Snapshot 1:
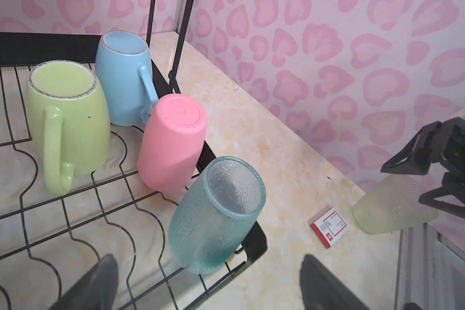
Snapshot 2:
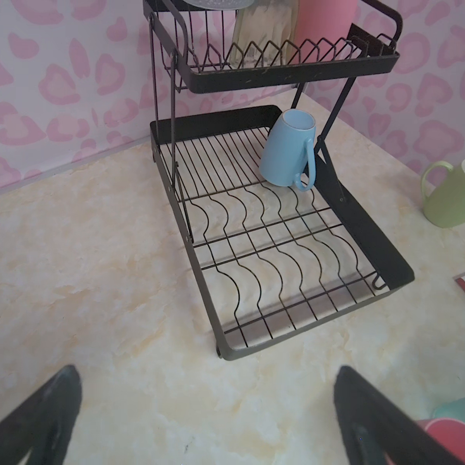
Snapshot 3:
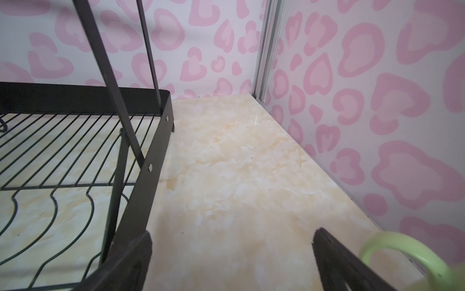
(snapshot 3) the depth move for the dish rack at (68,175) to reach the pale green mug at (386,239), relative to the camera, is closer
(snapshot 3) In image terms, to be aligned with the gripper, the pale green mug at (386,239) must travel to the left.
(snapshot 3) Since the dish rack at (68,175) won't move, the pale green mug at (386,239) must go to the left in the image to meet it.
